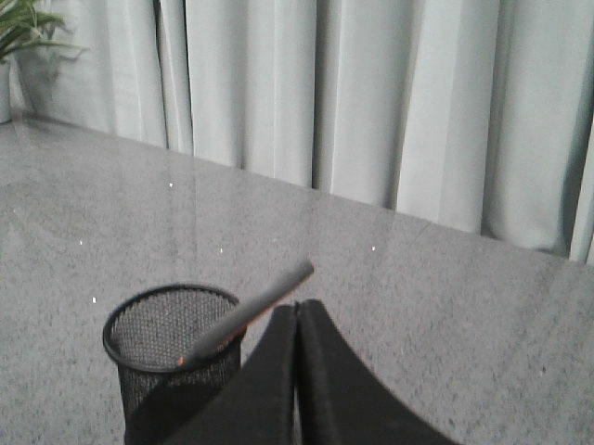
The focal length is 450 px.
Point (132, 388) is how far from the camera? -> 27.1 centimetres
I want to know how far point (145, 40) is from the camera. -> 86.0 centimetres
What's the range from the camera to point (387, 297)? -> 50.4 centimetres
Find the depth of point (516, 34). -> 59.4 centimetres
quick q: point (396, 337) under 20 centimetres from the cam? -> no
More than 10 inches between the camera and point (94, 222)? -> yes
